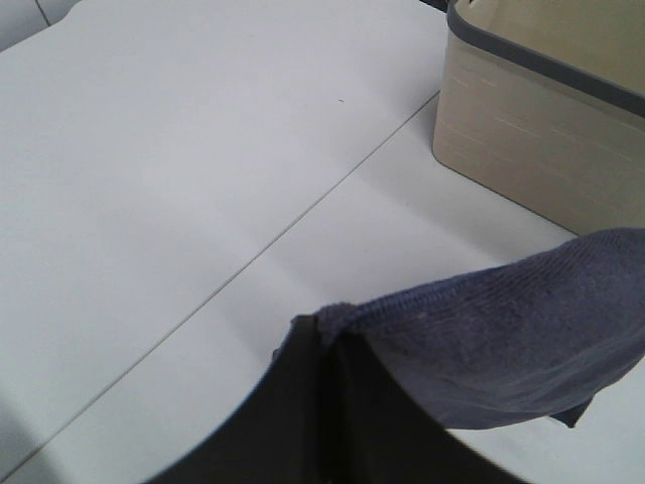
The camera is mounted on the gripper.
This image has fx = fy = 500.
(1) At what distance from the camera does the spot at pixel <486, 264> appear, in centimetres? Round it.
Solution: Looks like 57 cm.
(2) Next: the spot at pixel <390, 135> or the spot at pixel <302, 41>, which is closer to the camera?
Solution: Should be the spot at pixel <390, 135>.
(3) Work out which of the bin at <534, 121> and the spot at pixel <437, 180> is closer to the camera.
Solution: Going with the bin at <534, 121>.
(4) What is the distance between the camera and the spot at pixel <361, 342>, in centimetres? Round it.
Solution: Its depth is about 10 cm.
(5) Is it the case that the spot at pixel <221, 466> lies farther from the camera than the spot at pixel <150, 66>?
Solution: No.
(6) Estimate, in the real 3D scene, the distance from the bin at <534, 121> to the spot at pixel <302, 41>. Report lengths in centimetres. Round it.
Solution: Somewhere around 42 cm.
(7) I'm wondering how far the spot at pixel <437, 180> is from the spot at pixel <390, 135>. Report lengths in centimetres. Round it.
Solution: I get 10 cm.
